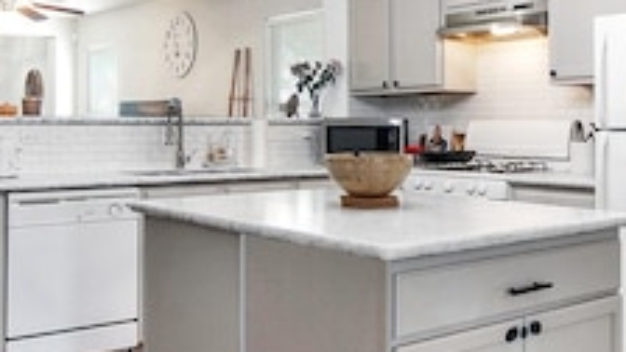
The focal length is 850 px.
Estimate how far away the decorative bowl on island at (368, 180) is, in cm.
245.9
